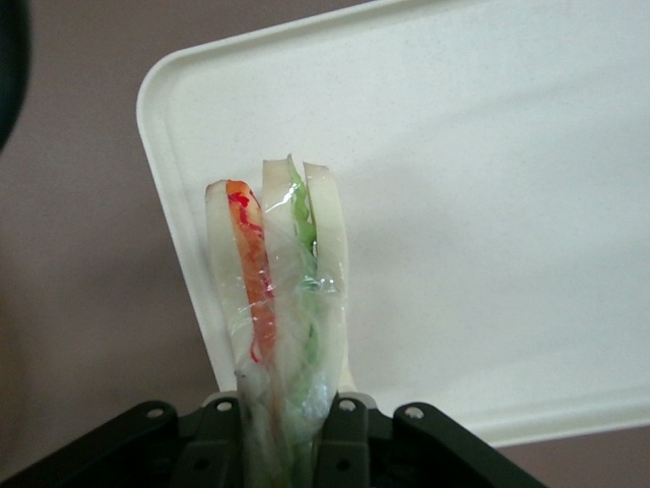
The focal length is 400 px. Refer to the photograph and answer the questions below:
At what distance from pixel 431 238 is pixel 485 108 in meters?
0.076

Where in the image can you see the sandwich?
(279, 304)

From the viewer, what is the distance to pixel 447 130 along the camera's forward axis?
0.706 feet

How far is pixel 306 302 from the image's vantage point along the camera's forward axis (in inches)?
5.25

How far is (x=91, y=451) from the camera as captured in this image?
96mm

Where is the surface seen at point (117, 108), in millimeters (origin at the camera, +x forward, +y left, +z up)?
(221, 119, 80)

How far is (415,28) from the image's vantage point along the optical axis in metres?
0.204

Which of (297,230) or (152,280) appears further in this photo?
(152,280)

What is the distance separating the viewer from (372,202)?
226 millimetres

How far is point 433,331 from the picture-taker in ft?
0.798

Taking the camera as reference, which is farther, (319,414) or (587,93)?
(587,93)

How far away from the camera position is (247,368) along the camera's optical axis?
5.06 inches

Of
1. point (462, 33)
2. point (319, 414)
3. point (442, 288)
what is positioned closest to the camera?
point (319, 414)

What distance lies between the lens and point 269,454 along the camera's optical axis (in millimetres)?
111

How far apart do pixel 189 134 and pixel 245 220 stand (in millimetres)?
103

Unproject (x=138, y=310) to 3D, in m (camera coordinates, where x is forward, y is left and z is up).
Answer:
(0.250, 0.121, -0.039)

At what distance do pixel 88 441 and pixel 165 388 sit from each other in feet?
0.574

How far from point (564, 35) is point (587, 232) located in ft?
0.351
